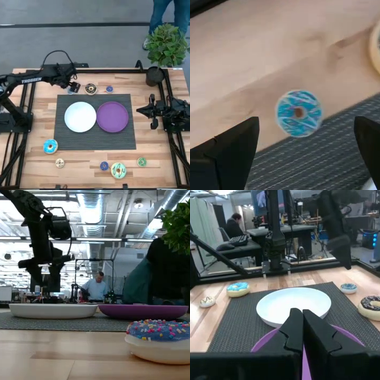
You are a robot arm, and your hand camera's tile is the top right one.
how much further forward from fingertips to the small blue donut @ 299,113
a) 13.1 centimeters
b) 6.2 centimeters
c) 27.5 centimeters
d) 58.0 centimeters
b
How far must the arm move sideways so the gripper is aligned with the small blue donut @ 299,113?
Left by 0.3 centimeters
